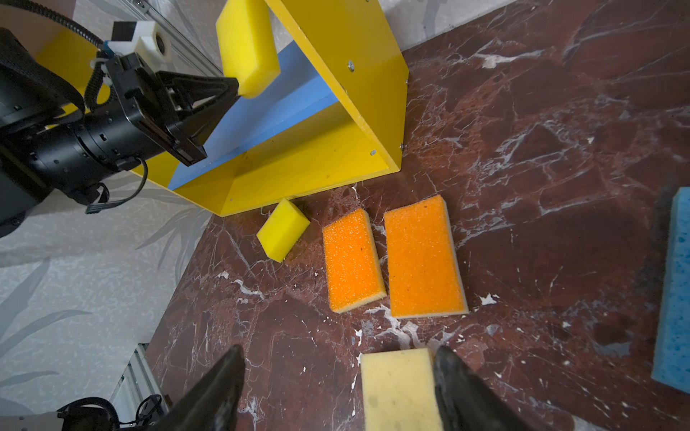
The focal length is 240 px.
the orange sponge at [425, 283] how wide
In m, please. 0.069 m
